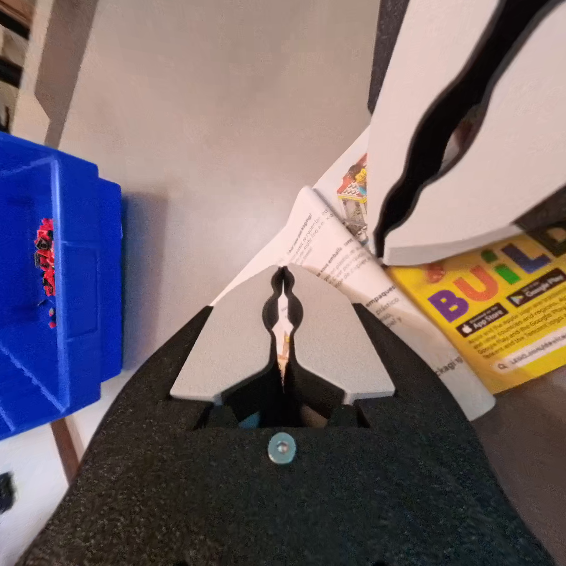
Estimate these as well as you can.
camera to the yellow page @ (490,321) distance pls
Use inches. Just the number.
3.8
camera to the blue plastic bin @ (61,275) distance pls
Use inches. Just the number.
7.0
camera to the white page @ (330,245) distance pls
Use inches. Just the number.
5.1
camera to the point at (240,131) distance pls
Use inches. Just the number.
6.4
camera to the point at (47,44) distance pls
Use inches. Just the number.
12.8
